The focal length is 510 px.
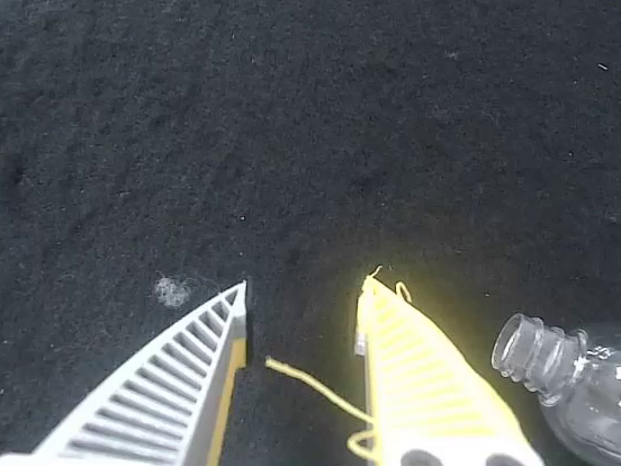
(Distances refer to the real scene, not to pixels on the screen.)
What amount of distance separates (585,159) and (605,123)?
0.021m

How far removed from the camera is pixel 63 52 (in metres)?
0.204

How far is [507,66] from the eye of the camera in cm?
21.4

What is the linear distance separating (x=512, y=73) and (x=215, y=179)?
130mm

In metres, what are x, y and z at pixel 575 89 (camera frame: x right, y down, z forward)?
(0.109, -0.059, 0.211)

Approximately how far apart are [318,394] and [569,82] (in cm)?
16.2

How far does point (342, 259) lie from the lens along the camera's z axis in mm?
176

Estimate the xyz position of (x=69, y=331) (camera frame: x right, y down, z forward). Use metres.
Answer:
(-0.077, 0.031, 0.163)

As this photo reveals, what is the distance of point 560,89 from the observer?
210 mm

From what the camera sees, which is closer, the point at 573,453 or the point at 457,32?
the point at 573,453

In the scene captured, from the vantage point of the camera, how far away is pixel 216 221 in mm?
180

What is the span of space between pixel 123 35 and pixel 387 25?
0.111 metres

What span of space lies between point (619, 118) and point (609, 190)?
0.035 m

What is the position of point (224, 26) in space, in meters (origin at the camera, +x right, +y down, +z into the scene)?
(-0.036, -0.087, 0.214)

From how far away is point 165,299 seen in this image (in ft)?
0.550

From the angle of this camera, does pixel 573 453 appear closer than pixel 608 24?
Yes

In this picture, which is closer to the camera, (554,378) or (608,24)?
(554,378)

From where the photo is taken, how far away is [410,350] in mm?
111

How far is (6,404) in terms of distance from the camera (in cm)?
15.4

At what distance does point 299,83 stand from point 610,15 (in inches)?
5.70

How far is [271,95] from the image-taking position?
0.662 ft
